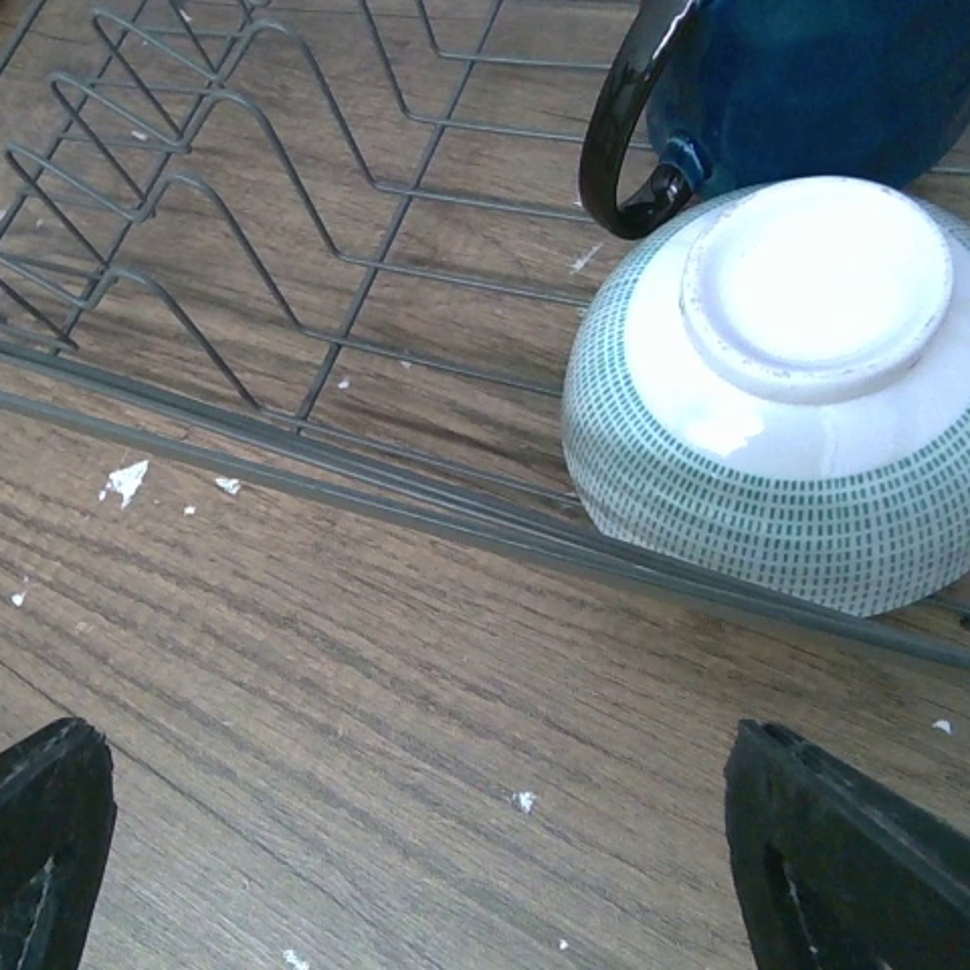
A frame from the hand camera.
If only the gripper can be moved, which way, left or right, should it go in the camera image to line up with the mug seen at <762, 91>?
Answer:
right
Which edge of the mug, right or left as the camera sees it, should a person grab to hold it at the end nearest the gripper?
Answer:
left
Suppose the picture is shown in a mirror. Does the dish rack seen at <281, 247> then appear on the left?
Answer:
no
